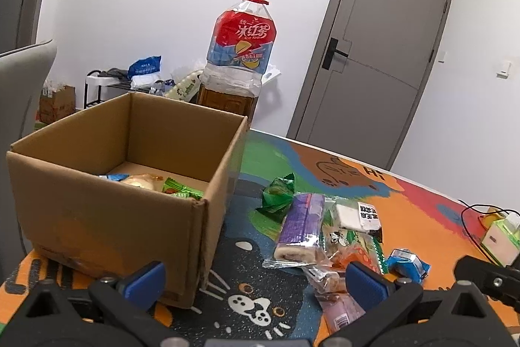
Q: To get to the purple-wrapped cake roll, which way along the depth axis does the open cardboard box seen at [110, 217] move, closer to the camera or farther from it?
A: farther
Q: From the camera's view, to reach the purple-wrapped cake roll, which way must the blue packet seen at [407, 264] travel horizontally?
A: left
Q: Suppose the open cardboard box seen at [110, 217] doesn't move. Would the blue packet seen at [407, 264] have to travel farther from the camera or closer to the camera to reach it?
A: closer
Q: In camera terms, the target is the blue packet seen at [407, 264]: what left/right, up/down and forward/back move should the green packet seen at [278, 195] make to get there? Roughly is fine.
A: right 6 in; down 3 in; back 2 in
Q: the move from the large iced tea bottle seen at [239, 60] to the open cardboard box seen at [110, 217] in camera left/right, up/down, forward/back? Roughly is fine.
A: left 2 in; down 10 in; back 11 in
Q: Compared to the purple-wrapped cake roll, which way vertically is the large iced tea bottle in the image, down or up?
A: up
